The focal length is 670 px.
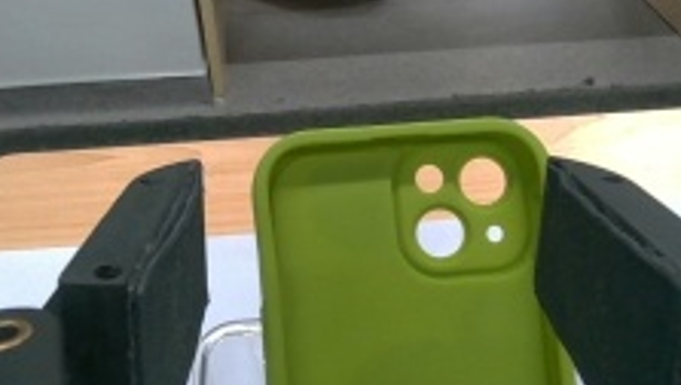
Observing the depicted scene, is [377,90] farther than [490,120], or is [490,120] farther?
[377,90]

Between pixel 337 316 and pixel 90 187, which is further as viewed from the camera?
pixel 90 187

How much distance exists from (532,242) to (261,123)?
129.7 cm

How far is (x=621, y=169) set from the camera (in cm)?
36.9

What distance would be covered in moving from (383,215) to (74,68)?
1375mm

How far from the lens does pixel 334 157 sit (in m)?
0.17

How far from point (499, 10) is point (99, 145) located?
3.616ft

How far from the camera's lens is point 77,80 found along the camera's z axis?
1412 mm

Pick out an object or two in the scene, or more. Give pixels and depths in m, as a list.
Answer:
- case (407, 371): 0.171 m

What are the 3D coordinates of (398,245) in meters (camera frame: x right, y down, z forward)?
(0.015, 0.014, 0.173)

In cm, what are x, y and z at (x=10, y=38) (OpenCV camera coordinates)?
(-67.8, -31.7, 131.4)

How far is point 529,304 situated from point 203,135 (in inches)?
50.73

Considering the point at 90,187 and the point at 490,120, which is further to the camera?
the point at 90,187

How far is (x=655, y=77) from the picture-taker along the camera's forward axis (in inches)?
61.71

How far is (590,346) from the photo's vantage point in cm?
9.2

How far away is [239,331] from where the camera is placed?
6.91 inches

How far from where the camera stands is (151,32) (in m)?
1.35

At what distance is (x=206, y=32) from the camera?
1.36m
